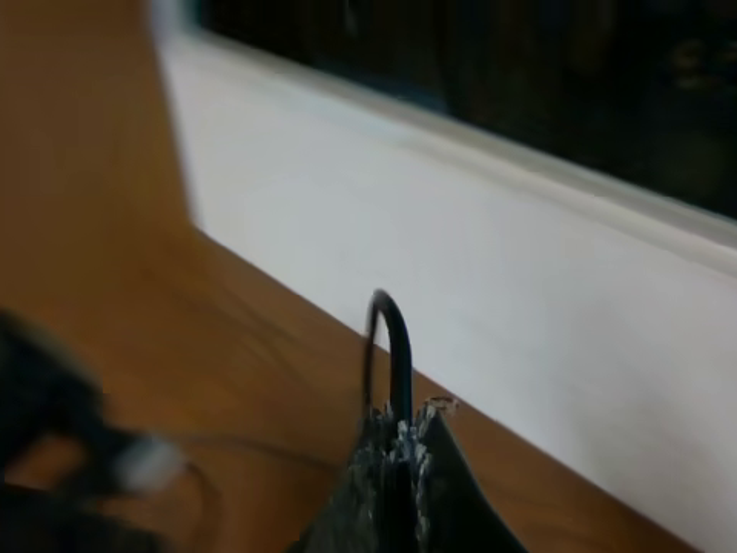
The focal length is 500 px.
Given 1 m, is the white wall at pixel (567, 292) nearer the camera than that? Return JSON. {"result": true}
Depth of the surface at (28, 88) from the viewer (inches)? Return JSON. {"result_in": 27.6}
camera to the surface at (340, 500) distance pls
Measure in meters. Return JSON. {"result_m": 0.063}
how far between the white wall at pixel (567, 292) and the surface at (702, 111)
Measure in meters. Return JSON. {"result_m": 0.218}
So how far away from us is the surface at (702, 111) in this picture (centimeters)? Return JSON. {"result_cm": 45.7}
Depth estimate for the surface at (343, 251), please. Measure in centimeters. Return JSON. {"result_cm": 76.4}
